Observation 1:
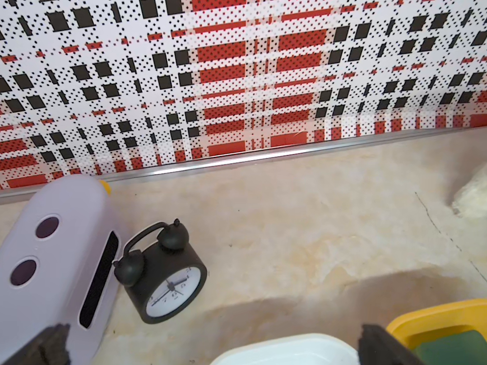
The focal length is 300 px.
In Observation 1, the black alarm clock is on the left.
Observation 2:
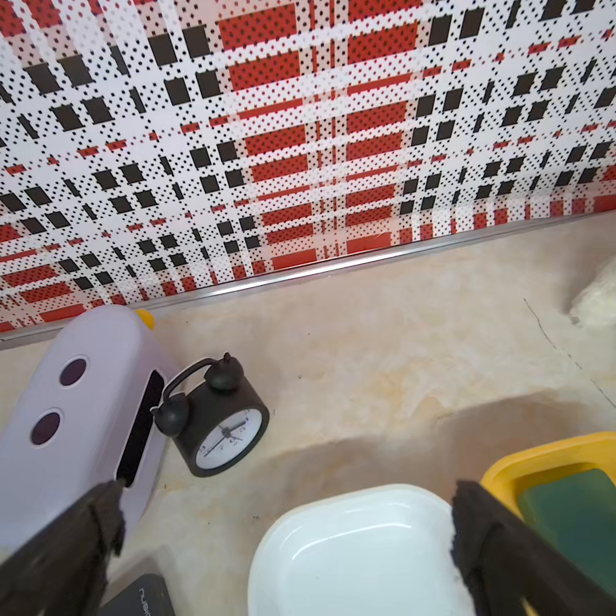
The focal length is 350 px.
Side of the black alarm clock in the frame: left.
